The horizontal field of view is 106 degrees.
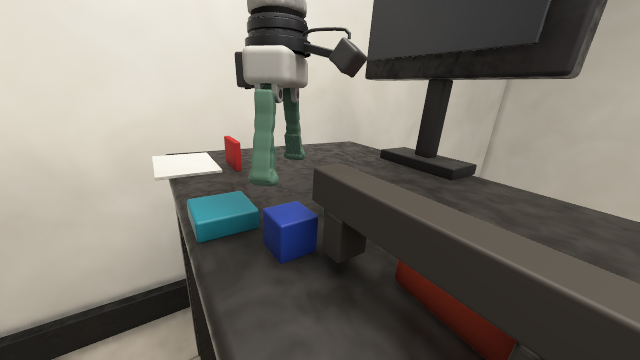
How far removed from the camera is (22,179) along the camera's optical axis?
721mm

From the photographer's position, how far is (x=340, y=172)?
0.246 metres

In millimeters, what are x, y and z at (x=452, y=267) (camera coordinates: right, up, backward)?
(79, -52, -146)

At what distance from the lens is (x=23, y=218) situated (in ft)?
2.451

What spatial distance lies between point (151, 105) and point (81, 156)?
10.40 inches

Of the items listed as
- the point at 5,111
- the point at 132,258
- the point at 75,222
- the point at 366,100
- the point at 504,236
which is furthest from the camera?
the point at 366,100

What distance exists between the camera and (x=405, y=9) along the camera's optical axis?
2.046 feet

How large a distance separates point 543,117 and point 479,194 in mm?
2297

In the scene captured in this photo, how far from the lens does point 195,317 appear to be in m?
0.798

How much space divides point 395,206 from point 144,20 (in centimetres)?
99.0

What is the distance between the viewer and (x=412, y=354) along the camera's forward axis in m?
0.186

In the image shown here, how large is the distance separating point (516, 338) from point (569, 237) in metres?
0.376

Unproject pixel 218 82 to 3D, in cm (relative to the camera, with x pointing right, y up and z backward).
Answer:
(-38.9, 37.4, -93.2)

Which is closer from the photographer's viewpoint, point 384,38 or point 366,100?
point 384,38

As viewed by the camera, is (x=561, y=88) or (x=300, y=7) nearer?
(x=300, y=7)

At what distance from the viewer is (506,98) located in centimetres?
228.9

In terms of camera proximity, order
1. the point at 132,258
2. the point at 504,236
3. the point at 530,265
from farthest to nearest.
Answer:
1. the point at 132,258
2. the point at 504,236
3. the point at 530,265

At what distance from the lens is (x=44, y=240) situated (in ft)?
2.591

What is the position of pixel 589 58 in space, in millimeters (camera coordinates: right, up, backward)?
(2032, 916, -1833)

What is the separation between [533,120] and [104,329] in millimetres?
3169

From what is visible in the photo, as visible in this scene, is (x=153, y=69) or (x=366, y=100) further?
(x=366, y=100)

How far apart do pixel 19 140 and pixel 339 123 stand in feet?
3.821

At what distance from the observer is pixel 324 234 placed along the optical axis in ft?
0.854
